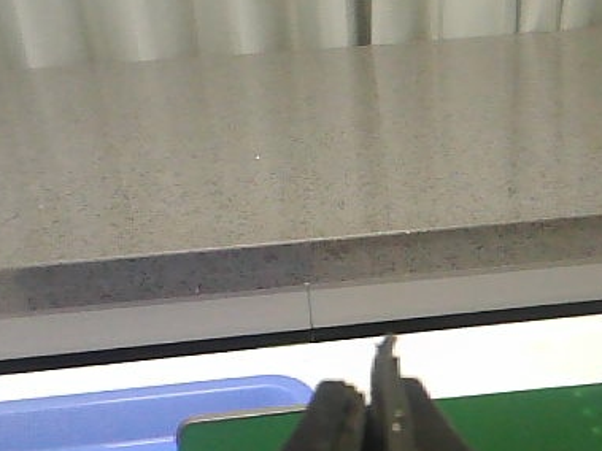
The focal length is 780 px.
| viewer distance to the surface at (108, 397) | 54 centimeters |
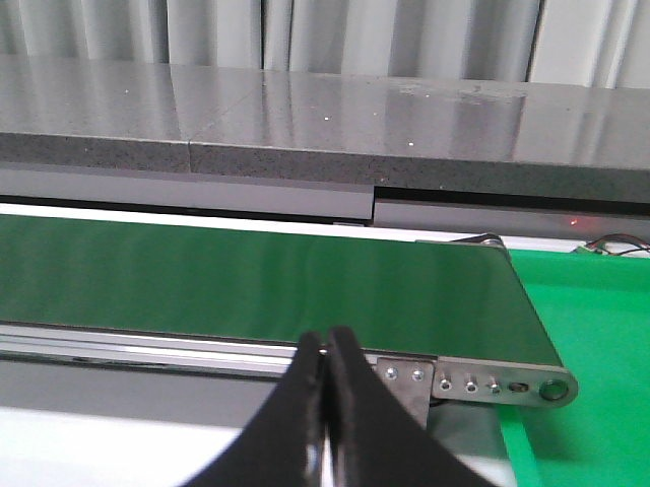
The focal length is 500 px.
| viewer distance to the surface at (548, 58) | 111 centimeters |
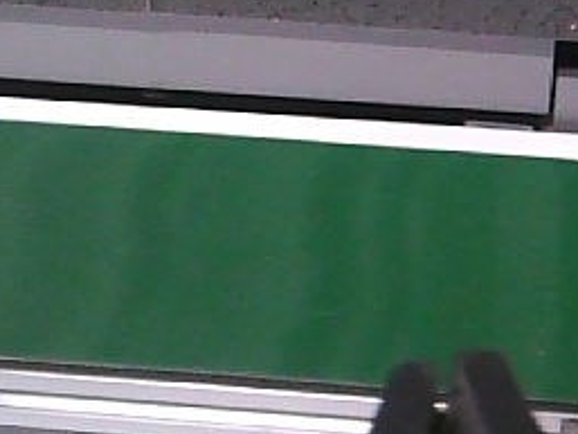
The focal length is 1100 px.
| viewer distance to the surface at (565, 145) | 60 centimeters |
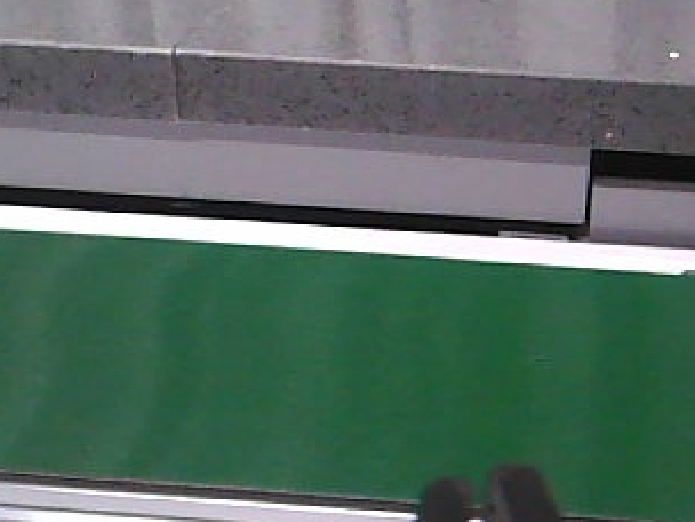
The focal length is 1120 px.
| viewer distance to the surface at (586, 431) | 33 centimeters |
